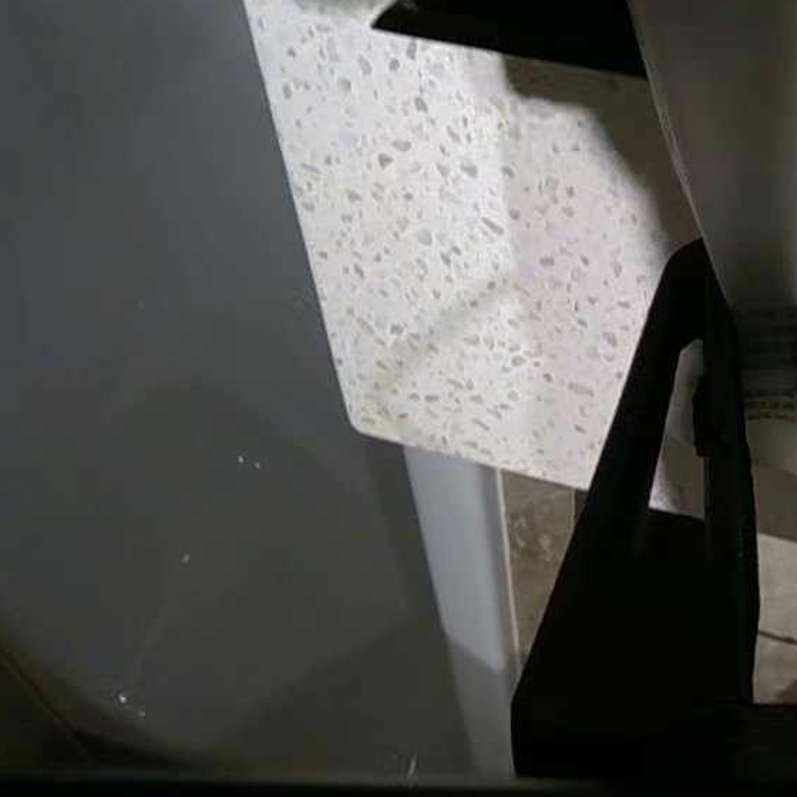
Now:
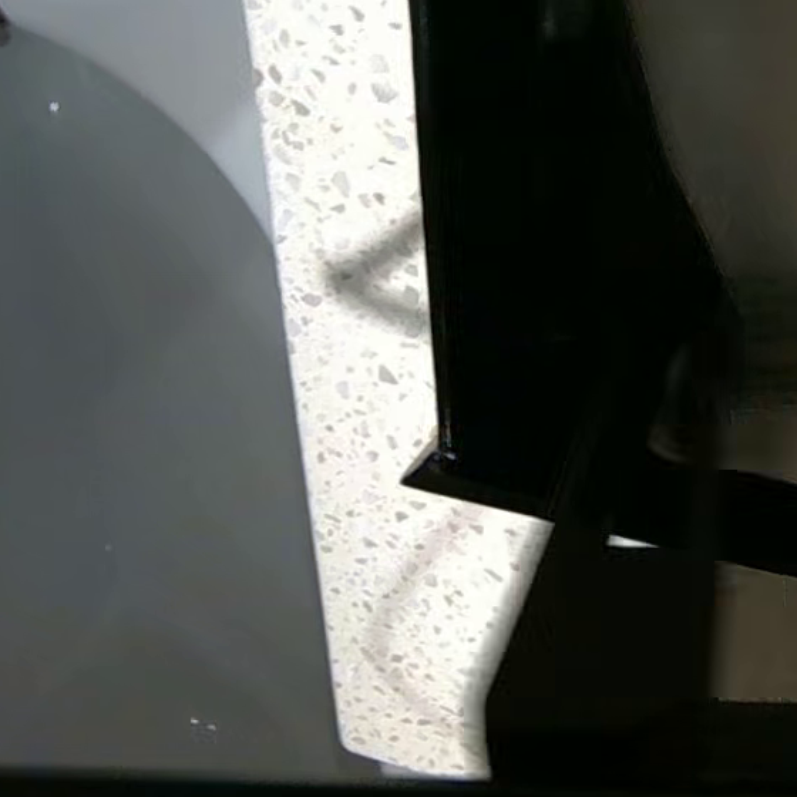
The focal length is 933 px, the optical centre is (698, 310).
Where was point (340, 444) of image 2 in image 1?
[305, 71]
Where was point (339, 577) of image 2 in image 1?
[324, 236]
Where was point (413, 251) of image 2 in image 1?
out of view
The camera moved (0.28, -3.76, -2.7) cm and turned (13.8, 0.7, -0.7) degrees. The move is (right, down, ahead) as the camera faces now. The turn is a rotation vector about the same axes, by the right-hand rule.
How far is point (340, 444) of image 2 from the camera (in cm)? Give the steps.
In image 1: (305, 71)
Lens distortion: small
Corrected for the turn = (305, 71) rotated by (-13.8, -0.7, 0.7) degrees = (306, 295)
Shift in y = 295 - 444 = -149 px
Pixels from centre = 295 - 310 = -15 px
Depth = (focal length * move down - pixels from centre * move ahead) / shift = (933 * (-3.76) - (-15) * (-2.7)) / (-149) = (-3508.08 - 40.5) / (-149) = -3548.58 / (-149) = 23.8 cm
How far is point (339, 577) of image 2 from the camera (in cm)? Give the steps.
In image 1: (324, 236)
Lens distortion: small
Corrected for the turn = (324, 236) rotated by (-13.8, -0.7, 0.7) degrees = (307, 458)
Shift in y = 458 - 577 = -119 px
Pixels from centre = 458 - 310 = 148 px
Depth = (focal length * move down - pixels from centre * move ahead) / shift = (933 * (-3.76) - 148 * (-2.7)) / (-119) = (-3508.08 - (-399.6)) / (-119) = -3108.48 / (-119) = 26.1 cm
